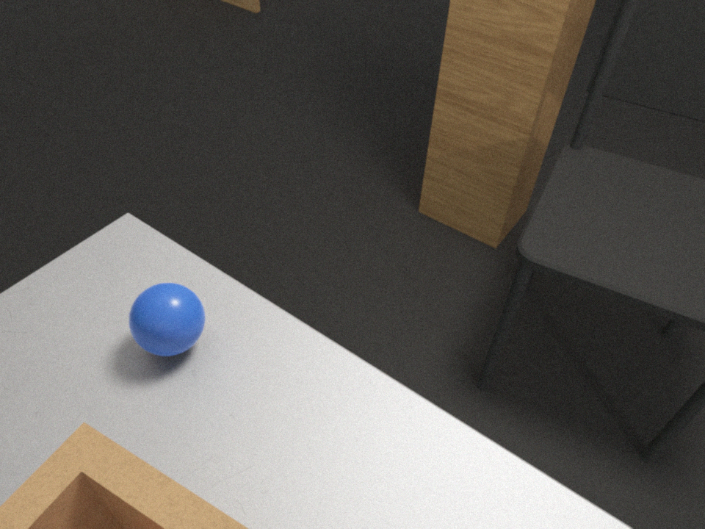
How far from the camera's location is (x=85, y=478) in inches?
7.78

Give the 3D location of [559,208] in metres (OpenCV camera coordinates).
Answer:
(0.410, -0.111, 1.116)

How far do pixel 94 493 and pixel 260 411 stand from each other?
0.100 m

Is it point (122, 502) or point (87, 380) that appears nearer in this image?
point (122, 502)

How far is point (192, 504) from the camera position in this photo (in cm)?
18.7

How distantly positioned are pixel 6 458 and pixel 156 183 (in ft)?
5.562

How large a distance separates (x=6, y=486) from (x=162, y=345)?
9.3 centimetres

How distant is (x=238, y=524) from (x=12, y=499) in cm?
7.6

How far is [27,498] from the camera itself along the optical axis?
0.187 m

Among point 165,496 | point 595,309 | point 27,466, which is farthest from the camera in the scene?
point 595,309

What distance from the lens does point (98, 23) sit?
8.771ft

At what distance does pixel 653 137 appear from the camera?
2.139 meters

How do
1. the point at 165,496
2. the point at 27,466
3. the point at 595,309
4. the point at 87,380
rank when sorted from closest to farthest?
the point at 165,496, the point at 27,466, the point at 87,380, the point at 595,309

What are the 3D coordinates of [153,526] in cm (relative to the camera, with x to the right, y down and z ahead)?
(-6.7, 8.8, 19.0)

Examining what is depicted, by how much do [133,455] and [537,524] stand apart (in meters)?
0.181

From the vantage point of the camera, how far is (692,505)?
46.36 inches

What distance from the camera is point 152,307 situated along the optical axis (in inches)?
11.45

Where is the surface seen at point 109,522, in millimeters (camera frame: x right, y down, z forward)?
(-96, 101, 222)

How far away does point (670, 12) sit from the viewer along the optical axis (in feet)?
3.345

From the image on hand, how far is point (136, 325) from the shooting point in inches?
11.51

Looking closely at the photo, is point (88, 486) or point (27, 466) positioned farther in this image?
point (27, 466)

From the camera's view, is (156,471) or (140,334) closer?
(156,471)

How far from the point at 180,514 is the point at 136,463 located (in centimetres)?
2.5
